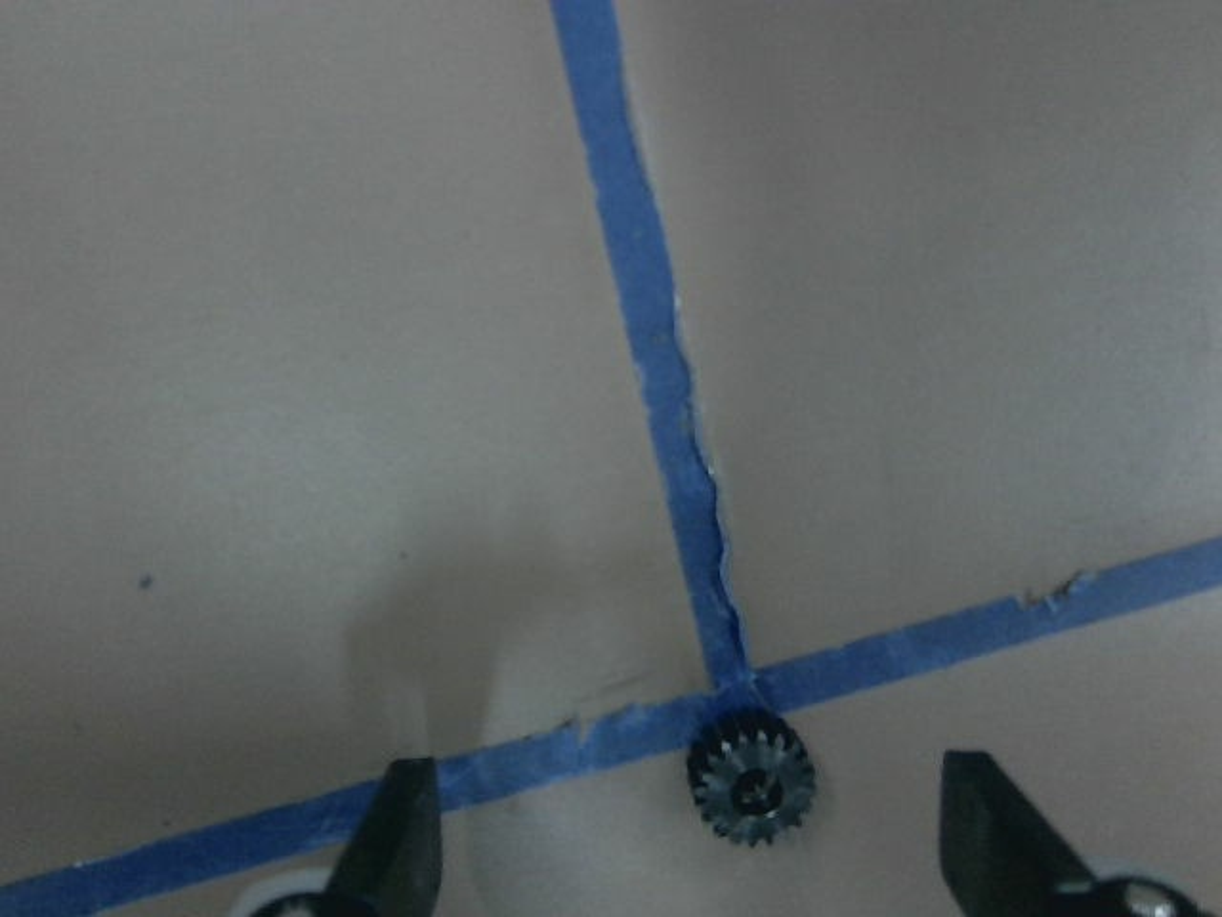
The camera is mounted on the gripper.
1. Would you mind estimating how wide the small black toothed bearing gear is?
2.2 cm
